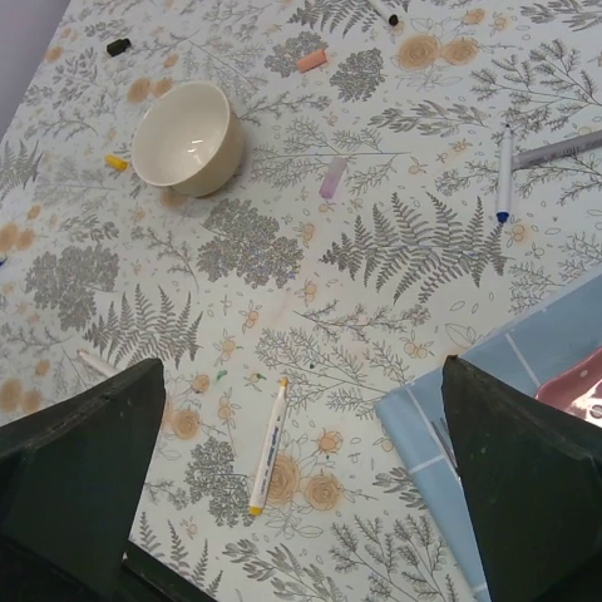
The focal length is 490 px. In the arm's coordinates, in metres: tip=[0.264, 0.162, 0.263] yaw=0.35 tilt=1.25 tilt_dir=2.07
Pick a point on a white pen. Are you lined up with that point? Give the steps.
White pen: at (277, 413)
Where the gripper would land, going straight down: (443, 436)
Offset right in the image ≈ -0.136 m
Offset up in the image ≈ 0.023 m
Image right, in the arm's axes = (cos(yaw), sin(yaw)) = (cos(0.35), sin(0.35)) = (0.939, 0.343)
Image up, in the arm's axes = (-sin(yaw), cos(yaw)) = (-0.343, 0.939)
Move = offset right × image right + offset up × image up = -0.136 × (0.939, 0.343) + 0.023 × (-0.343, 0.939) = (-0.136, -0.025) m
Goal = tip + move = (0.264, 0.162) + (-0.136, -0.025) = (0.128, 0.137) m
Distance to move = √((-0.136)² + (-0.025)²) = 0.138 m
Lined up (within 0.02 m)? 0.138 ≥ 0.02, so no
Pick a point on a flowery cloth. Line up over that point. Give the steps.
Flowery cloth: at (258, 282)
Where the gripper would land, going straight down: (443, 436)
Offset right in the image ≈ -0.158 m
Offset up in the image ≈ 0.146 m
Image right, in the arm's axes = (cos(yaw), sin(yaw)) = (cos(0.35), sin(0.35)) = (0.939, 0.343)
Image up, in the arm's axes = (-sin(yaw), cos(yaw)) = (-0.343, 0.939)
Move = offset right × image right + offset up × image up = -0.158 × (0.939, 0.343) + 0.146 × (-0.343, 0.939) = (-0.198, 0.083) m
Goal = tip + move = (0.264, 0.162) + (-0.198, 0.083) = (0.066, 0.245) m
Distance to move = √((-0.198)² + 0.083²) = 0.215 m
Lined up to begin with (within 0.02 m)? 0.215 ≥ 0.02, so no
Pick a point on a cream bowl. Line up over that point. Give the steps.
Cream bowl: at (188, 137)
Where the gripper would land, going straight down: (443, 436)
Offset right in the image ≈ -0.232 m
Offset up in the image ≈ 0.315 m
Image right, in the arm's axes = (cos(yaw), sin(yaw)) = (cos(0.35), sin(0.35)) = (0.939, 0.343)
Image up, in the arm's axes = (-sin(yaw), cos(yaw)) = (-0.343, 0.939)
Move = offset right × image right + offset up × image up = -0.232 × (0.939, 0.343) + 0.315 × (-0.343, 0.939) = (-0.326, 0.216) m
Goal = tip + move = (0.264, 0.162) + (-0.326, 0.216) = (-0.062, 0.378) m
Distance to move = √((-0.326)² + 0.216²) = 0.391 m
Lined up to begin with (within 0.02 m)? 0.391 ≥ 0.02, so no
